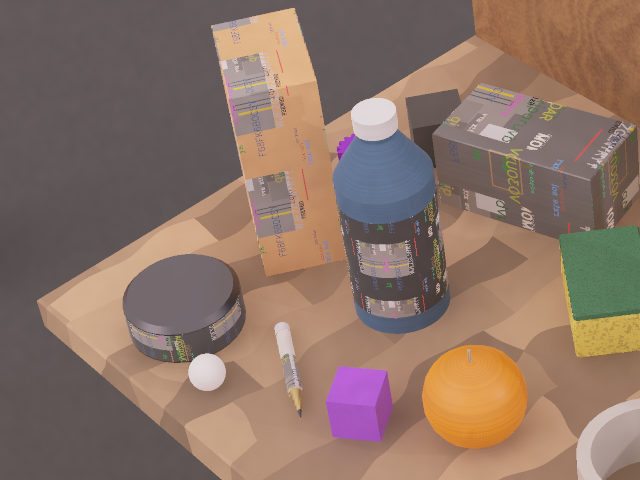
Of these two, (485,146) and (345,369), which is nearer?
(345,369)

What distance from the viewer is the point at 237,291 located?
1.376 meters

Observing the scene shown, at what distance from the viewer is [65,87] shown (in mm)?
2978

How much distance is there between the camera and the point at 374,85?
2.867 metres

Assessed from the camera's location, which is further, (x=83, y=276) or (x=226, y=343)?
(x=83, y=276)

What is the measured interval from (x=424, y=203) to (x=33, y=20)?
1.935 metres

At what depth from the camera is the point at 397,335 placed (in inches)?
53.74

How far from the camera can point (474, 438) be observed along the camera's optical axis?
124.1cm

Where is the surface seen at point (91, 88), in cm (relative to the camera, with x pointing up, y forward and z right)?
(23.1, 296.6, -34.8)

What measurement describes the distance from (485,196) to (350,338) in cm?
15.7

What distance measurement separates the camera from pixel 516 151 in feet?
4.583

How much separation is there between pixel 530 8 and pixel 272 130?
11.75 inches

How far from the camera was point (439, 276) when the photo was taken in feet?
4.439

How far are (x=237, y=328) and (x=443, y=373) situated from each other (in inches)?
7.62

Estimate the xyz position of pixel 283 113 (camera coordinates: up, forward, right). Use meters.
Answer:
(0.087, 1.343, -0.025)

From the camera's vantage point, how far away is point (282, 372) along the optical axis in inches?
53.26

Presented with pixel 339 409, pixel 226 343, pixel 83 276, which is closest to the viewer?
pixel 339 409
